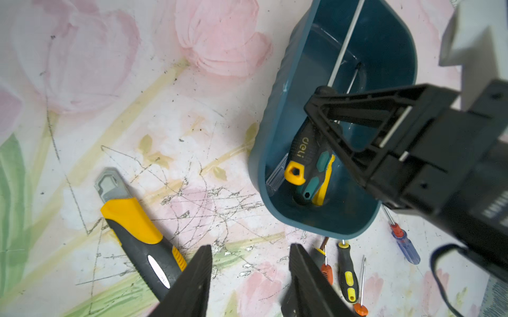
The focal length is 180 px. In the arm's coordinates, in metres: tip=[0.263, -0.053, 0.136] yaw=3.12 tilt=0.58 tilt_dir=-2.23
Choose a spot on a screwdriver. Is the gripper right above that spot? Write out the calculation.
Screwdriver: at (404, 243)
Where the gripper would land: (213, 199)
Error right in the image ≈ 0.332 m
Error up in the image ≈ -0.103 m
Image right, in the arm's axes = (cos(yaw), sin(yaw)) = (cos(3.12), sin(3.12)) = (-1.000, 0.022)
Image up, in the arm's axes = (-sin(yaw), cos(yaw)) = (-0.022, -1.000)
Move = error right × image right + error up × image up = 0.332 × (-1.000, 0.022) + (-0.103) × (-0.022, -1.000) = (-0.330, 0.110) m
Goal = tip + move = (0.263, -0.053) + (-0.330, 0.110) = (-0.067, 0.057) m
Distance to move = √((-0.330)² + 0.110²) = 0.348 m
Lined up (within 0.02 m)? 0.348 ≥ 0.02, so no
